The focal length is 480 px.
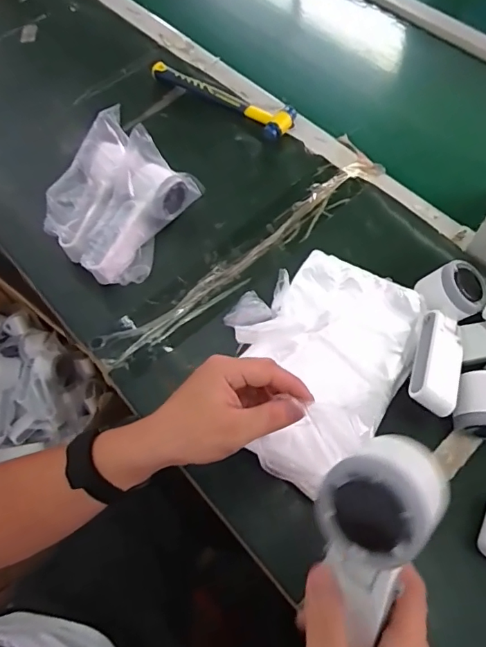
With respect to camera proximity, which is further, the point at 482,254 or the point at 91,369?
the point at 91,369

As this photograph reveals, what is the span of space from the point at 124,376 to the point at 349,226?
1.072ft

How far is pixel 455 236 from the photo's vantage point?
0.59 meters

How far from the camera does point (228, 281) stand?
57.9 centimetres

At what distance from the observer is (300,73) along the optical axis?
1555 millimetres

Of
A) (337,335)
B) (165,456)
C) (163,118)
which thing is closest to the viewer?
(165,456)

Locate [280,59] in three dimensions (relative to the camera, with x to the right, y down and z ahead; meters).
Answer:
(0.120, -0.842, 1.527)

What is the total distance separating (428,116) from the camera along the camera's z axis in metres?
1.57

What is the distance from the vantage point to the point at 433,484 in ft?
0.86

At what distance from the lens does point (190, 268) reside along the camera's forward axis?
59.7cm

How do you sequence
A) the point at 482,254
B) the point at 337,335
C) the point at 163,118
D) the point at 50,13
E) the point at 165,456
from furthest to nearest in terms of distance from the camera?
the point at 50,13, the point at 163,118, the point at 482,254, the point at 337,335, the point at 165,456

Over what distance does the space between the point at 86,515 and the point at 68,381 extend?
0.59 metres

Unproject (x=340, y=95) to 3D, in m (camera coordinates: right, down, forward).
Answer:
(0.326, -0.764, 1.604)

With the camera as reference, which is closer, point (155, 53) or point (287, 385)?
point (287, 385)

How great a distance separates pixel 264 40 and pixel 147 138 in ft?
3.74

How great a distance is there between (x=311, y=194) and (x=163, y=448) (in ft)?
1.33

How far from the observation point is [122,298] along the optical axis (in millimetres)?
585

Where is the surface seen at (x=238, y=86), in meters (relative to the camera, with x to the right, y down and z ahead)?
(-0.007, -0.371, 0.751)

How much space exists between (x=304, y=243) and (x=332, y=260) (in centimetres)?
8.0

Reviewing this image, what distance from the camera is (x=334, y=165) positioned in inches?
25.78

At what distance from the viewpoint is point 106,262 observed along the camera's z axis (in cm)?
55.2

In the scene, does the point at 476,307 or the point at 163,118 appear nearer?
the point at 476,307

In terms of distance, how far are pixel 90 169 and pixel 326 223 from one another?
29.7 centimetres
